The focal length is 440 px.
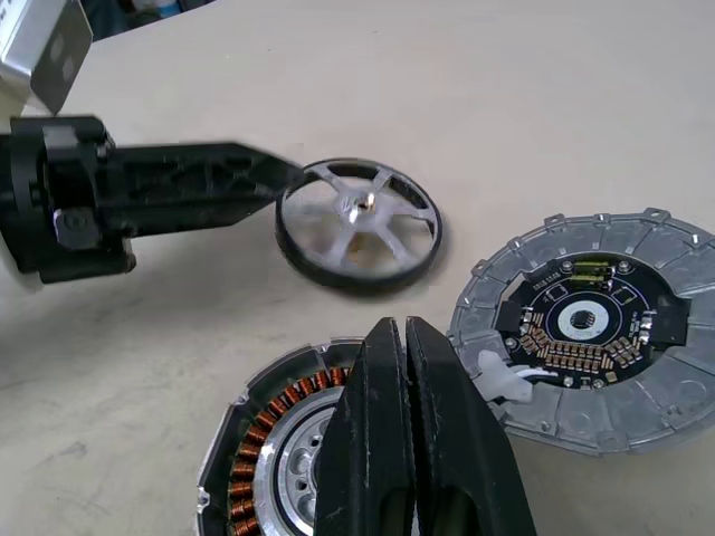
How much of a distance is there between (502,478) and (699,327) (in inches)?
3.76

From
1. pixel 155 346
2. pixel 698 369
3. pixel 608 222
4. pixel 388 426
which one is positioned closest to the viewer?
pixel 388 426

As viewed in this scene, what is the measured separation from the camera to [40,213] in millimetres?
148

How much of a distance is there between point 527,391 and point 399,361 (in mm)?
69

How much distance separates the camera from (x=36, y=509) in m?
0.161

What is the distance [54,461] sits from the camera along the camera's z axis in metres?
0.172

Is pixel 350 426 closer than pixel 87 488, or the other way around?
pixel 350 426

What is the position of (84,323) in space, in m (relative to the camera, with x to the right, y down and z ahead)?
(-0.134, 0.028, 0.217)

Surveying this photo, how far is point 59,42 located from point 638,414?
0.227 m

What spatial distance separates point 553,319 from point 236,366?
0.423ft

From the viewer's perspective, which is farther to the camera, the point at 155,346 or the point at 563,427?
the point at 155,346

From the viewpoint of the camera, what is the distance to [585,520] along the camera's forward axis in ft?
0.429

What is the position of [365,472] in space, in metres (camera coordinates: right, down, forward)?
(0.002, 0.028, 0.060)

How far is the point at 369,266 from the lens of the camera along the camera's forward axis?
0.214m

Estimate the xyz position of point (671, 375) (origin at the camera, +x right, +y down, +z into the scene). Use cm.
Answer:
(8.4, 2.9, 11.5)

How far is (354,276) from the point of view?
20.6cm

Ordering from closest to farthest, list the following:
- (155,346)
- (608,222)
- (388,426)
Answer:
(388,426) → (608,222) → (155,346)

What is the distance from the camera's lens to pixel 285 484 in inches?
5.34

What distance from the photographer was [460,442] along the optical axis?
6.4 centimetres

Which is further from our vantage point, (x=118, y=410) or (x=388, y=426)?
(x=118, y=410)

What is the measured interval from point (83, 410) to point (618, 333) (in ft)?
0.677

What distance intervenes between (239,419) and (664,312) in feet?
0.455

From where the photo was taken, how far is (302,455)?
14.1 centimetres
